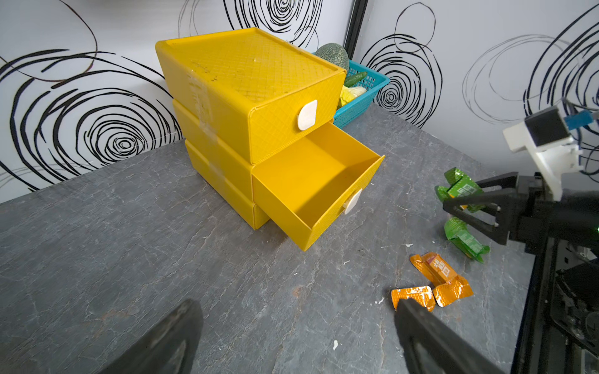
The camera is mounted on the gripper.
**What lateral and vertical jog brings the TCP onto the line toward the yellow drawer at x=244, y=79? A rough figure will do.**
7 cm left / 8 cm up

**How far forward is the yellow drawer at x=244, y=79, measured from the fingertips along where the gripper points? A rough figure will do.**
Roughly 23 cm

